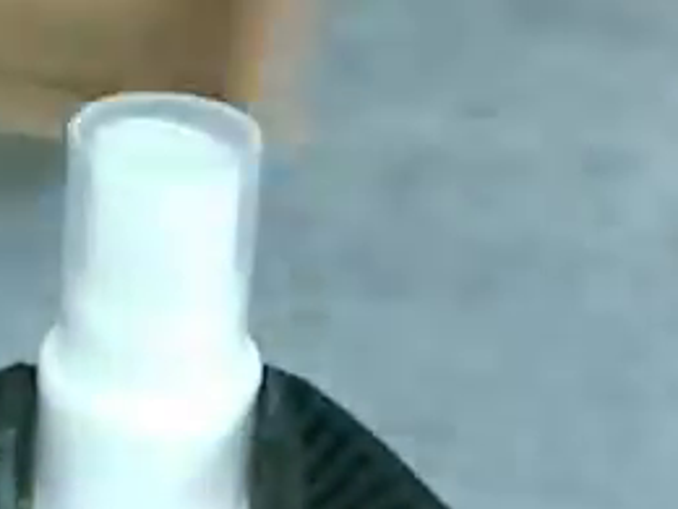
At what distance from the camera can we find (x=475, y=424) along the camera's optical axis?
10.19 inches

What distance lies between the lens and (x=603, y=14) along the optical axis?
24.0 cm

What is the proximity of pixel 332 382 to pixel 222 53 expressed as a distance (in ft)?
0.261

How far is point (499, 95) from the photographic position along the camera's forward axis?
24.1 centimetres

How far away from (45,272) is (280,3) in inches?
3.28

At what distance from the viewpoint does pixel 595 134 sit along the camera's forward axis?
246 millimetres

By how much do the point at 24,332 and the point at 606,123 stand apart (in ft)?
0.414

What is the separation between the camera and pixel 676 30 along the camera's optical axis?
24.3 centimetres

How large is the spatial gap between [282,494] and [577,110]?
0.149 m

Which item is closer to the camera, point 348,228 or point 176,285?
point 176,285

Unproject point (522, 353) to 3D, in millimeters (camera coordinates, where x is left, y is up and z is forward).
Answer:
(-38, -21, 256)

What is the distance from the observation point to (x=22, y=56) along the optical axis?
22.3cm

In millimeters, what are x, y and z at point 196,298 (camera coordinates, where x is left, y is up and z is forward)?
(14, -4, 115)

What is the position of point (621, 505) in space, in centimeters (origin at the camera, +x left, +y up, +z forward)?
(-6.0, -5.4, 26.9)

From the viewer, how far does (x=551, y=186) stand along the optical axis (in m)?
0.247

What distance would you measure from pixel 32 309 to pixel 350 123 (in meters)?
0.076

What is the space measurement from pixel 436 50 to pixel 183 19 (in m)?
0.051

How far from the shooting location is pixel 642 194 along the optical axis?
0.821ft

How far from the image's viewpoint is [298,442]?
118mm

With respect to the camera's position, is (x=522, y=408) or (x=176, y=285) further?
(x=522, y=408)
